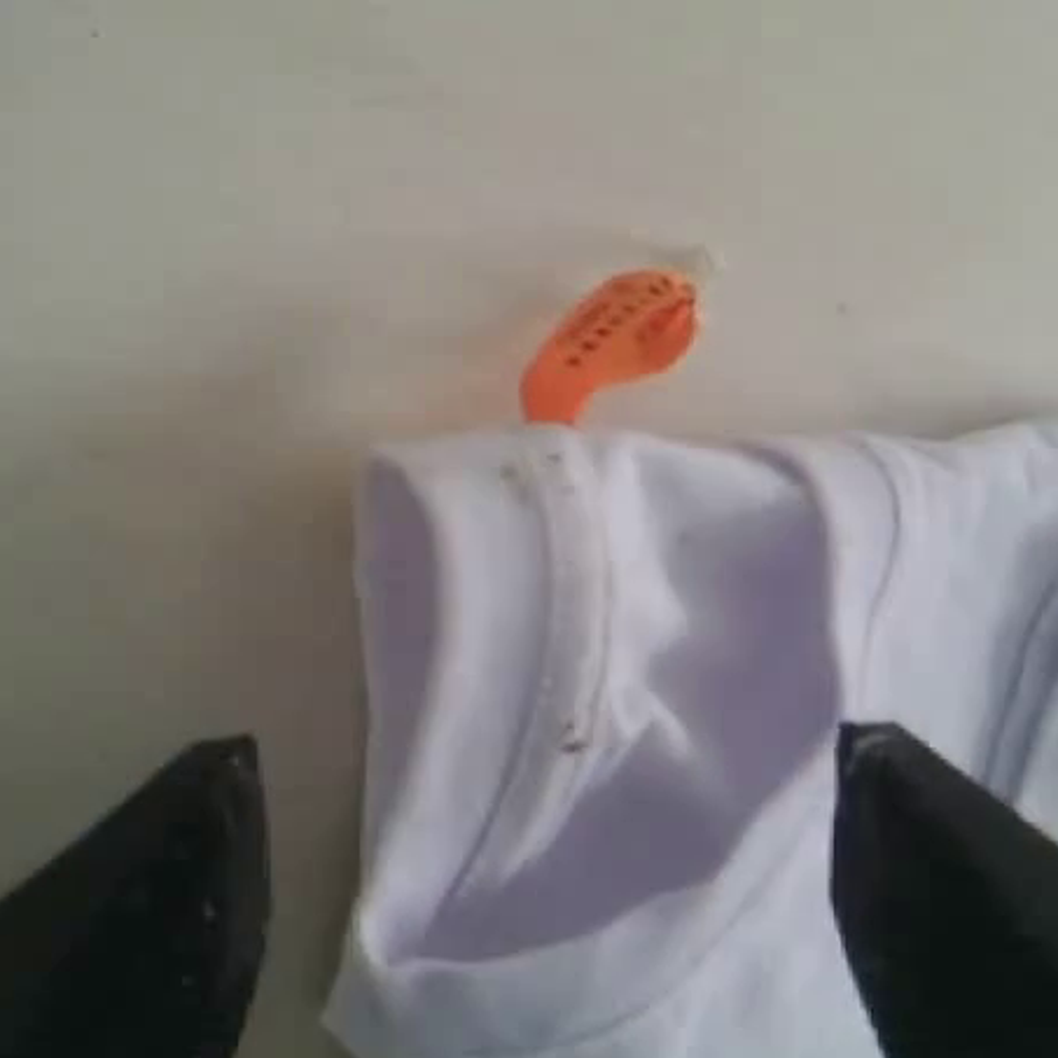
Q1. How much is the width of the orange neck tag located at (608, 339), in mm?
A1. 16 millimeters.

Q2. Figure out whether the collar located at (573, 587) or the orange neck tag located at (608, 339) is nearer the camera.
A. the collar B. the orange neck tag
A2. A

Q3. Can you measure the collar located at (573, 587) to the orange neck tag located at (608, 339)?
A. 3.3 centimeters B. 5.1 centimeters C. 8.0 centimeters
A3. B

